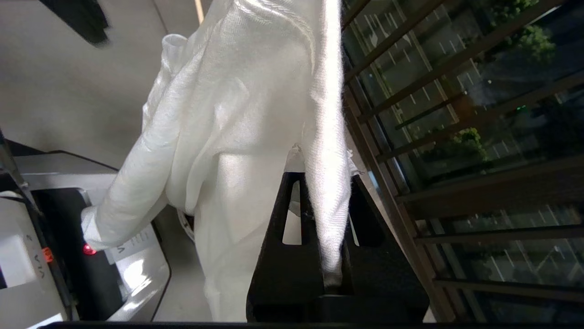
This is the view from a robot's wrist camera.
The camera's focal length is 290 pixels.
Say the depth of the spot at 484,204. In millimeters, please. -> 674 millimeters
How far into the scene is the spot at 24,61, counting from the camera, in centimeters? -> 73.3 centimeters
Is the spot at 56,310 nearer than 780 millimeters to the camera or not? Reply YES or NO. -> YES
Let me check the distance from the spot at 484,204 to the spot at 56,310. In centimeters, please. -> 82.3 centimeters
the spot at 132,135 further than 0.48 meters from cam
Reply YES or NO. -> YES
